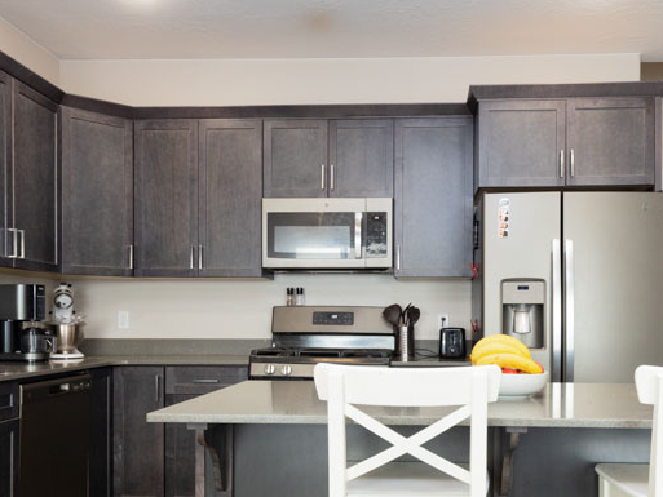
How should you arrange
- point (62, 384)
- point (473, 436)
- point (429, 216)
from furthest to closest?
1. point (429, 216)
2. point (62, 384)
3. point (473, 436)

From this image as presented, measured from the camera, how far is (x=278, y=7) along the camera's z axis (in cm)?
400

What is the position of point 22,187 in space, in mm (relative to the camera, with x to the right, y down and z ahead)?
(-1535, -290, 3978)

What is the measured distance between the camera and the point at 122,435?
4.16m

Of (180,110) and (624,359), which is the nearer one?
(624,359)

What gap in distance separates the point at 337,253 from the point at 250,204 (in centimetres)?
59

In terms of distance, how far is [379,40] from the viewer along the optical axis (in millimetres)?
4468

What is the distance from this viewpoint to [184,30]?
14.4ft

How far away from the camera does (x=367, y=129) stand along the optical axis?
14.7ft

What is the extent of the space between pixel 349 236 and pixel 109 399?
158cm

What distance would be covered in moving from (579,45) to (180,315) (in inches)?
112

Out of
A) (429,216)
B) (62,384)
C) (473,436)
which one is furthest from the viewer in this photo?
(429,216)

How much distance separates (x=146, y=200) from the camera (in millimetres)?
4577

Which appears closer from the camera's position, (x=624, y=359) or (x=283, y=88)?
(x=624, y=359)

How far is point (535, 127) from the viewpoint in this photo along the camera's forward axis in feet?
13.7

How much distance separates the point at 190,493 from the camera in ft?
13.4

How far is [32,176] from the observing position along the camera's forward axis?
4.08 metres

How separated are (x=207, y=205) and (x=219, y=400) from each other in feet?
8.24

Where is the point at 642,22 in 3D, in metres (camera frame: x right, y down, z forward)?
(1.63, -1.17, 4.08)

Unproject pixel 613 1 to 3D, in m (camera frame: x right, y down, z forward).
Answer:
(1.38, -1.19, 3.83)

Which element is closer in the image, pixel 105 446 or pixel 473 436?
pixel 473 436

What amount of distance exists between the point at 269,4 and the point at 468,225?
1.57m

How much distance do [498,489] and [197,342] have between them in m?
3.06
